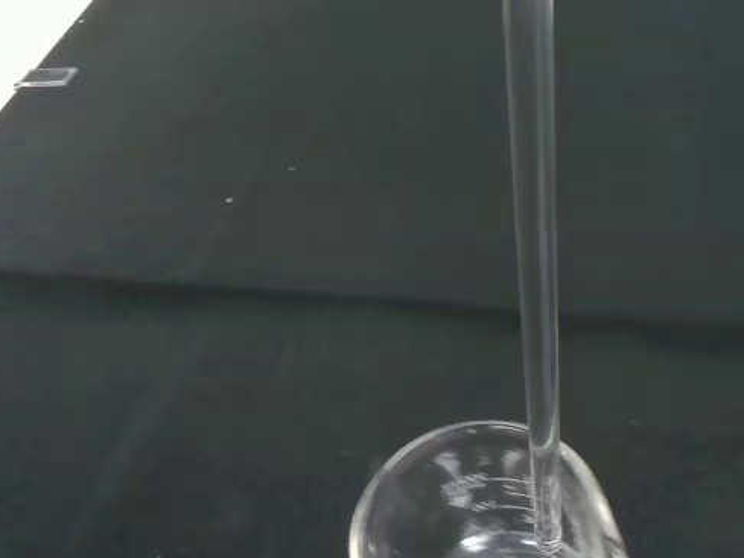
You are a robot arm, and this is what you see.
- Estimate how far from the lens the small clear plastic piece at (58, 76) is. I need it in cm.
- 66.6 centimetres.
